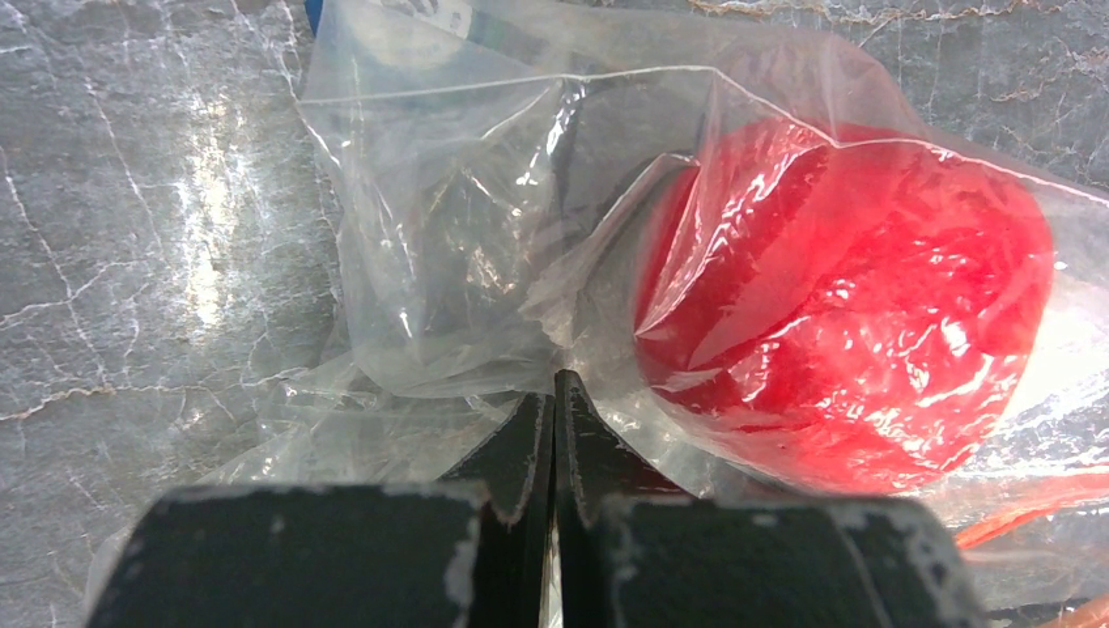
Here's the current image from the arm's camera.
<question>At what distance from the camera does the red fruit appear, in centimeters?</question>
<answer>Approx. 11.2 centimeters.</answer>
<question>To grasp the red fruit, what opening width is needed, in centimeters?</question>
<answer>Approx. 8.2 centimeters.</answer>
